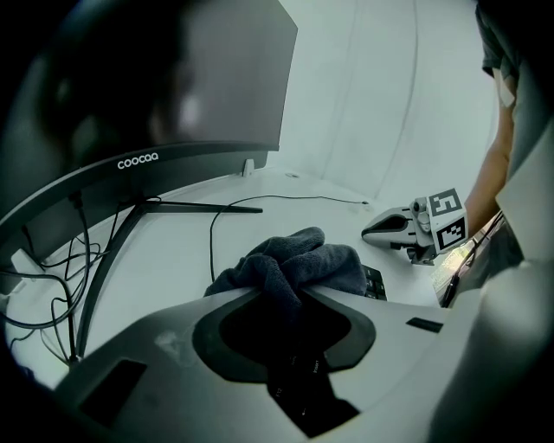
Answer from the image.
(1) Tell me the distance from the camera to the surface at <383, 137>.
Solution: Measured from the camera, the surface at <383, 137> is 43.0 cm away.
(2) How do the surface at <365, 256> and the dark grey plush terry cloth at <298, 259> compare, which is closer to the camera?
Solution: In this photo, of the surface at <365, 256> and the dark grey plush terry cloth at <298, 259>, the one closer to the camera is the dark grey plush terry cloth at <298, 259>.
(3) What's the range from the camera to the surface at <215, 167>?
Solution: The estimated depth of the surface at <215, 167> from the camera is 31.5 cm.
